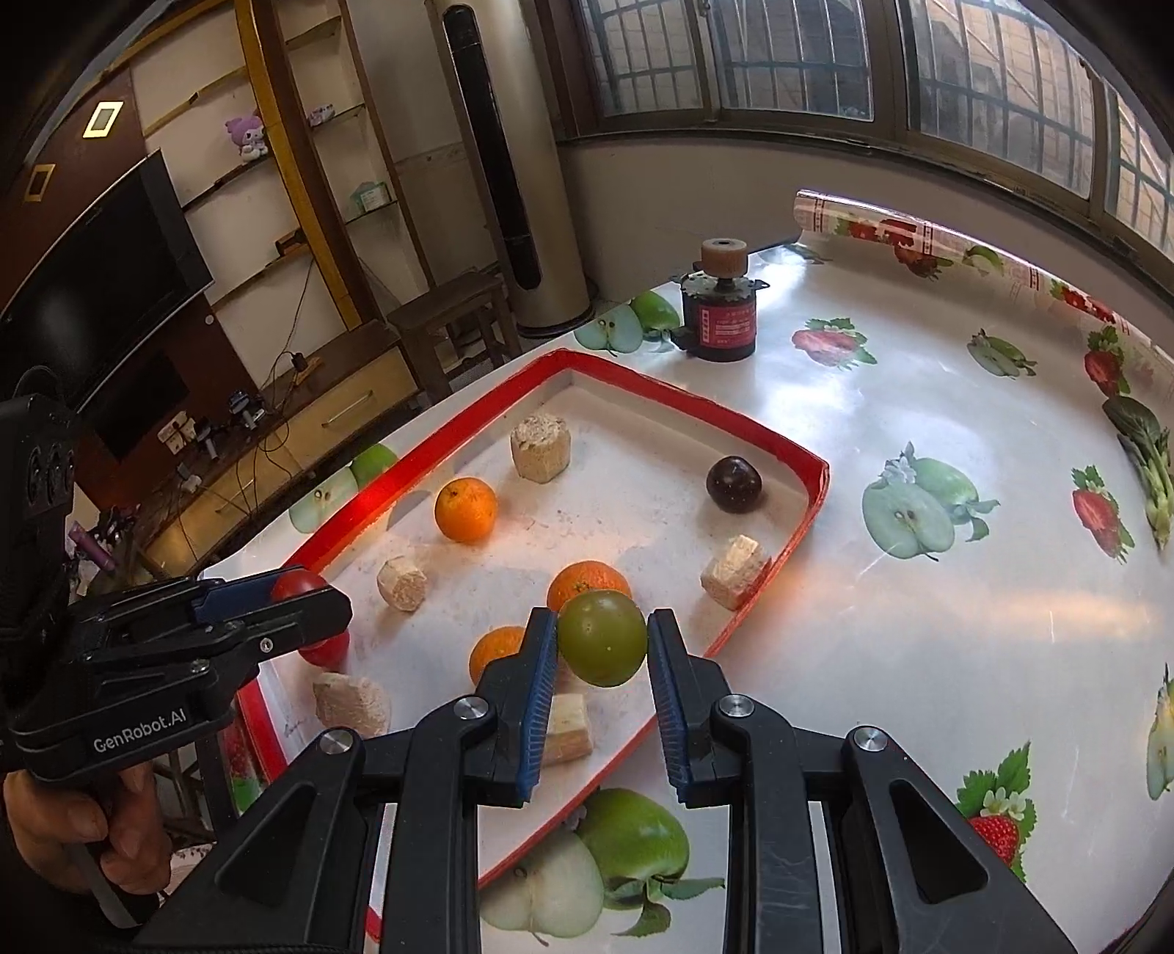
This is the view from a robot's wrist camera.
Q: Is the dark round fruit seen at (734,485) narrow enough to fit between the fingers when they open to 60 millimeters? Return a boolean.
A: True
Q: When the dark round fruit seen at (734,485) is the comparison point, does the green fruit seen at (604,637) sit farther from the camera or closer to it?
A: Closer
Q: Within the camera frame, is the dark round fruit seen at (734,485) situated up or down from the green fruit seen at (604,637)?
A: Up
